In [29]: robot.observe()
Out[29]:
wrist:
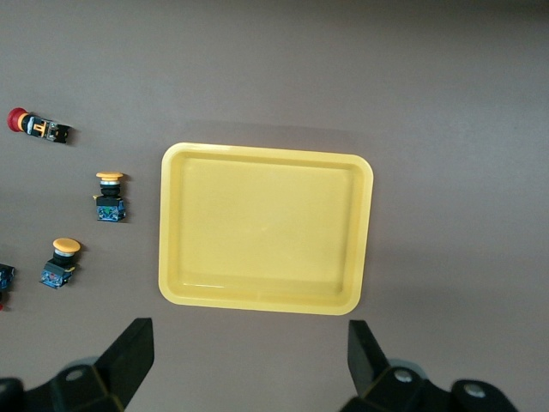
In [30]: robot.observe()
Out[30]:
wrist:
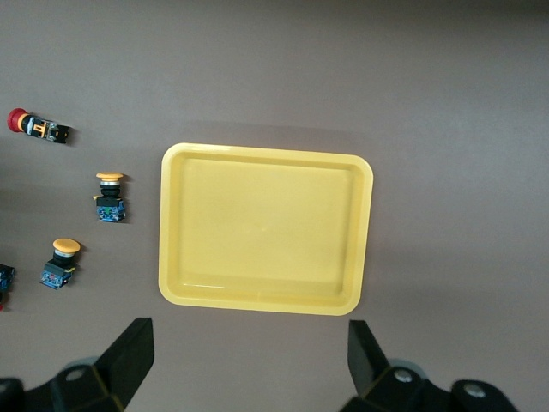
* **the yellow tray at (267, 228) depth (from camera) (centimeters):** 56.1
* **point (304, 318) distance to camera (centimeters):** 57.8
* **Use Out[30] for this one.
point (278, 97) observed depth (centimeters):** 53.4
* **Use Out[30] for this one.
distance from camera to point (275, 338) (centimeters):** 58.3
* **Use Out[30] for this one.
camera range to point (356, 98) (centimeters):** 53.4
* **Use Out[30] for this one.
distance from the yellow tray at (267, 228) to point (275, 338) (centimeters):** 19.7
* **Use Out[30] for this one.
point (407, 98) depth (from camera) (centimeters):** 53.4
